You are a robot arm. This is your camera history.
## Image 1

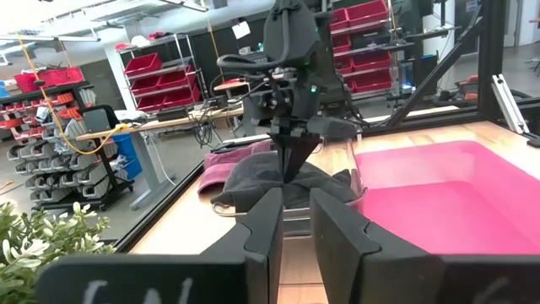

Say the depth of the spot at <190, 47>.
~4.3 meters

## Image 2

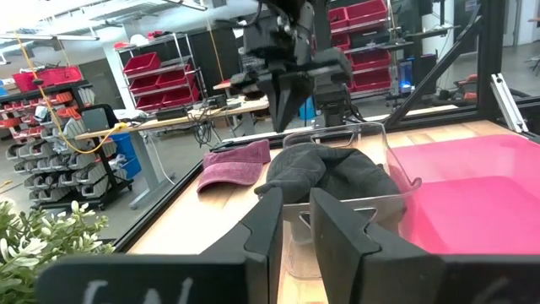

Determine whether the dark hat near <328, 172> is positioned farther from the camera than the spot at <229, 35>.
no

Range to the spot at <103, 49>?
~4.5 meters

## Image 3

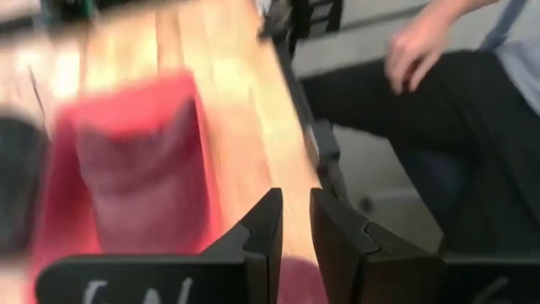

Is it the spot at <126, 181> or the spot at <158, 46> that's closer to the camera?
the spot at <126, 181>

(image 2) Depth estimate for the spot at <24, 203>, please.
~3.1 meters

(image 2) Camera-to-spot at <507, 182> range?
~0.4 meters

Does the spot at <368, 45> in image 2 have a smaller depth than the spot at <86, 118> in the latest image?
no

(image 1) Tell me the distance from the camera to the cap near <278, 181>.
~0.4 meters

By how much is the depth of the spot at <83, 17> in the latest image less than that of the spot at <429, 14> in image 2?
2.7 meters

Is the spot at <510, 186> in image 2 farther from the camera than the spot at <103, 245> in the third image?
yes

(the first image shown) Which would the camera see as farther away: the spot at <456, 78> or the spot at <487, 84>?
the spot at <456, 78>

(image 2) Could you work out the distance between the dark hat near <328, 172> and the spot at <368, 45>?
~3.6 meters

